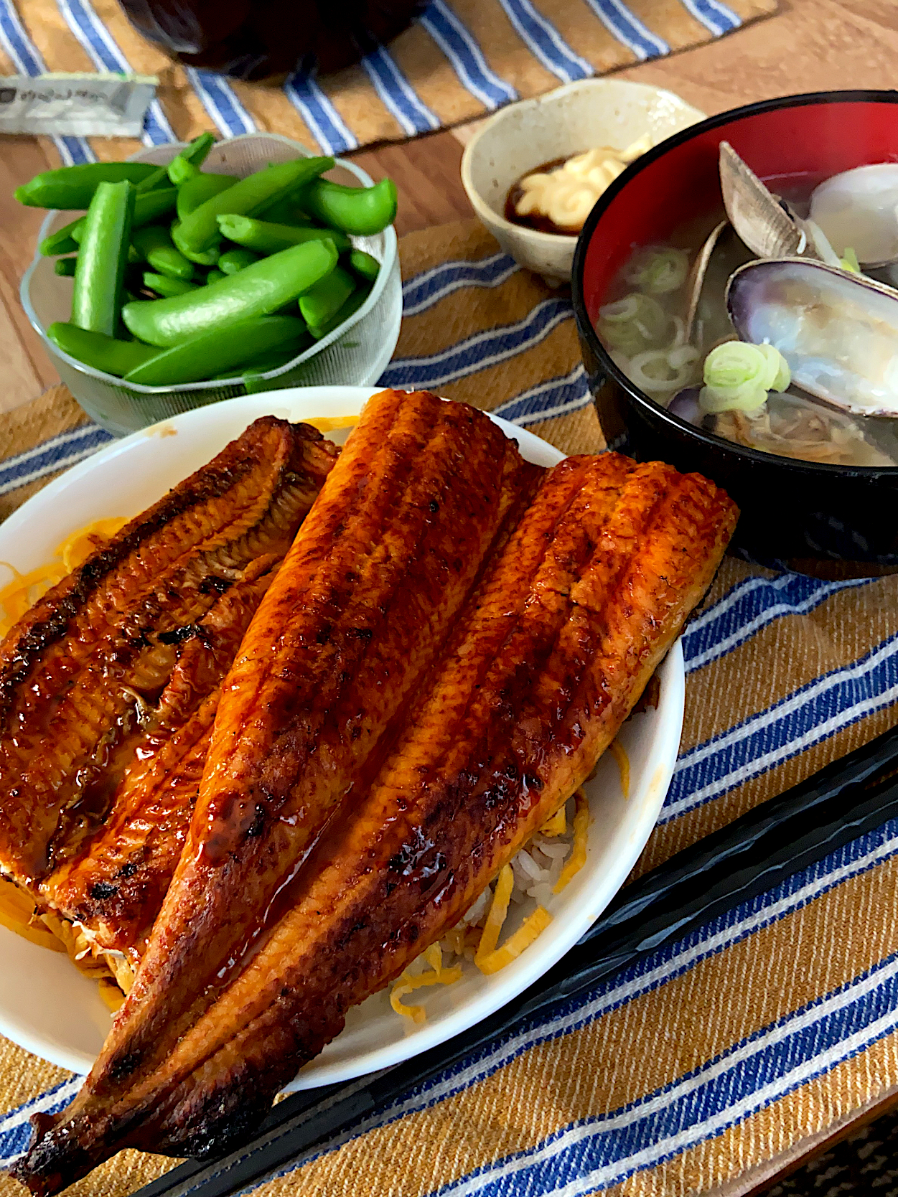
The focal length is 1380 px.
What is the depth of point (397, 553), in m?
0.322
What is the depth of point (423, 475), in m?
0.335
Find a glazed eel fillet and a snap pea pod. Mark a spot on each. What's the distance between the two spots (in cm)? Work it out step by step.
Glazed eel fillet: pixel (157, 789), depth ≈ 30.8 cm
Snap pea pod: pixel (232, 296), depth ≈ 41.6 cm
Difference across the image ≈ 13.4 cm
Depth difference = 41.6 − 30.8 = 10.8 cm
Total distance = √(difference across the image² + depth difference²) = √(13.4² + 10.8²) = 17.2 cm
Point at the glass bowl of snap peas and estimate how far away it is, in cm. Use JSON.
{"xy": [207, 280], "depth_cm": 43.9}
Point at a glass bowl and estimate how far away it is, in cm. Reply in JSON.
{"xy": [304, 370], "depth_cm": 41.9}
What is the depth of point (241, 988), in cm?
28.0
